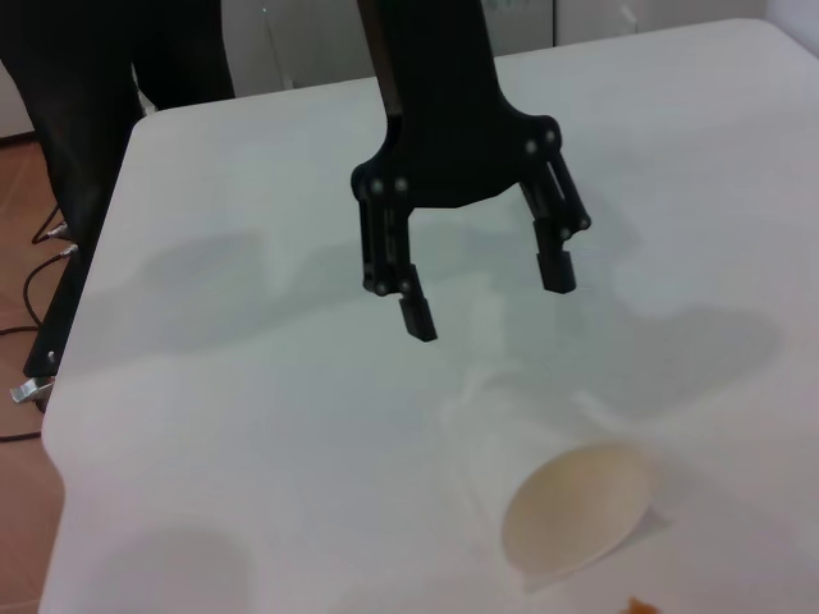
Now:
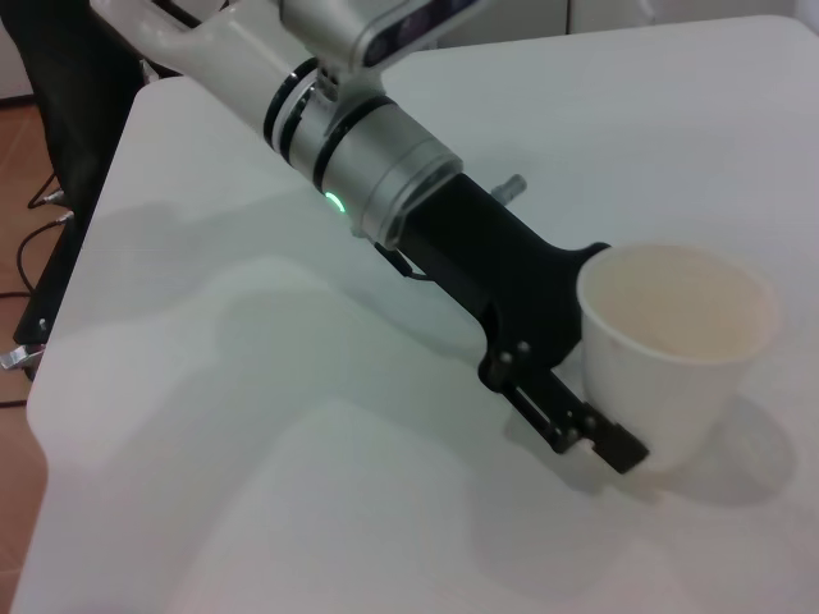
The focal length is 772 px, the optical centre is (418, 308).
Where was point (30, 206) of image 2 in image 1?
[34, 241]
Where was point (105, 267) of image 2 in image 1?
[112, 296]
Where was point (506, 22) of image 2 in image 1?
[493, 38]
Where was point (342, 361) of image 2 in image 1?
[342, 373]
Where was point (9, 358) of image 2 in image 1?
[20, 392]
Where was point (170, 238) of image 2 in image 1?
[173, 264]
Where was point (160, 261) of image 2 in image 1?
[164, 287]
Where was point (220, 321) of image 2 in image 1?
[224, 341]
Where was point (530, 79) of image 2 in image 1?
[514, 95]
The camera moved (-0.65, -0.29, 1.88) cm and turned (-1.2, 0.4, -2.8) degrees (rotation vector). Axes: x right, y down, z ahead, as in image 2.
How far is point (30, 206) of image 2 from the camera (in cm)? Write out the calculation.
Match in image 1: (34, 241)
Lens distortion: small
Corrected for the turn = (34, 241) rotated by (1.2, -0.4, 2.8) degrees = (31, 205)
Shift in x = 31 - 30 = 1 px, too small to triangulate
Depth ~ 197.3 cm
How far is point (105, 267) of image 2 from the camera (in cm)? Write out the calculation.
Match in image 1: (112, 296)
Lens distortion: small
Corrected for the turn = (112, 296) rotated by (1.2, -0.4, 2.8) degrees = (107, 265)
Shift in x = 107 - 105 = 2 px, too small to triangulate
Depth ~ 51.4 cm
